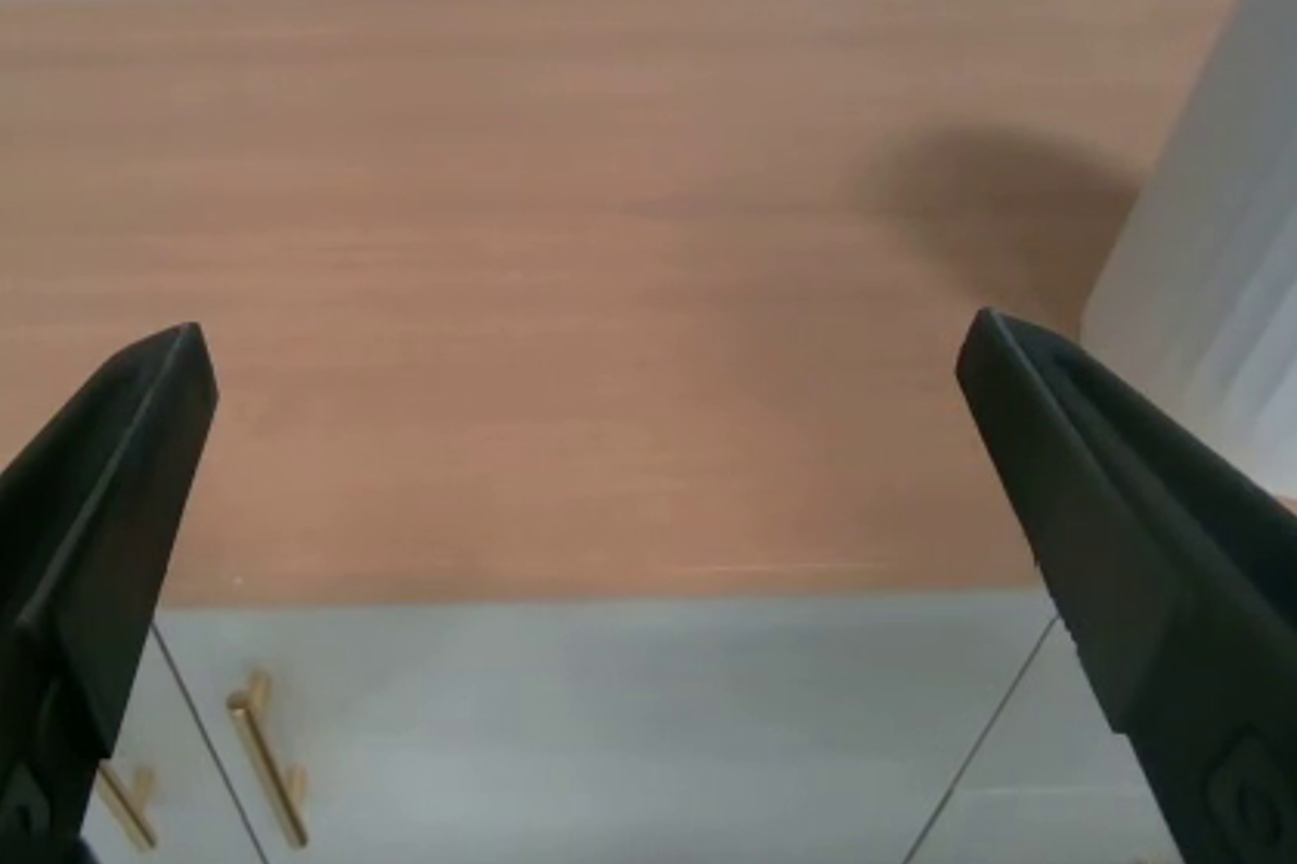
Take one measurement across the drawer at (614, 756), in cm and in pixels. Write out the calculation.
Real span ≈ 40.1 cm
Edges: (224, 765), (970, 748)
Span in the image = sqrt((970 - 224)^2 + (765 - 748)^2) = 746 px
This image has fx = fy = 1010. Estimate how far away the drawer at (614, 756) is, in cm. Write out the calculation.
Depth = focal length * real span / span in the image = 1010 * 40.1 / 746 = 54.3 cm
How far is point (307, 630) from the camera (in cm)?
40.1
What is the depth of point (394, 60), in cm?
71.7
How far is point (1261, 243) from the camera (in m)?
0.372
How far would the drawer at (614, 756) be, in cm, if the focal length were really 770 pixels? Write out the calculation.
Depth = focal length * real span / span in the image = 770 * 40.1 / 746 = 41.4 cm
